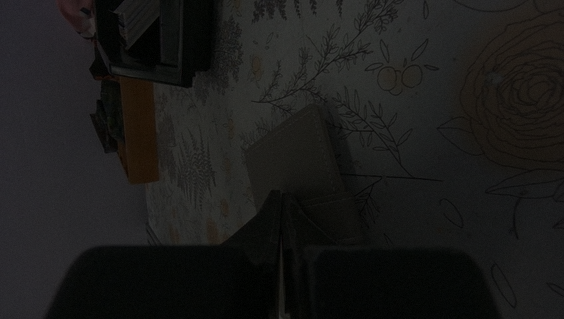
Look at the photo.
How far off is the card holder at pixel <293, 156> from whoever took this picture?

roughly 14.9 cm

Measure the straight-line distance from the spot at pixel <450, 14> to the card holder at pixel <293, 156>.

roughly 8.8 cm

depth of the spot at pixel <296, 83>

roughly 15.8 cm

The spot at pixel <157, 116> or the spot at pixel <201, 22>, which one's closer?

the spot at pixel <201, 22>

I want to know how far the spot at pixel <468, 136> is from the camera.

roughly 9.0 cm

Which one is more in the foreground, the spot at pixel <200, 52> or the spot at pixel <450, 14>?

the spot at pixel <450, 14>

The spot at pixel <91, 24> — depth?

roughly 57.5 cm

